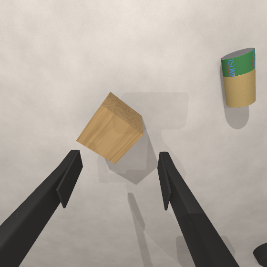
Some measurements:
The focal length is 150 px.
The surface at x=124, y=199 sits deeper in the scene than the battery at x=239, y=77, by 12.6 centimeters.
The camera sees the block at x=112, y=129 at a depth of 13.8 centimeters.
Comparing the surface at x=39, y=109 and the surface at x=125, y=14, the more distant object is the surface at x=39, y=109.
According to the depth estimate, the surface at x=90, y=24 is 13.8 centimeters from the camera.
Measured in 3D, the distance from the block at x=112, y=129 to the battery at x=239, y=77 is 12.8 centimeters.
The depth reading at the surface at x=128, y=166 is 22.3 centimeters.
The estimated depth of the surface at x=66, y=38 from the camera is 14.4 centimeters.
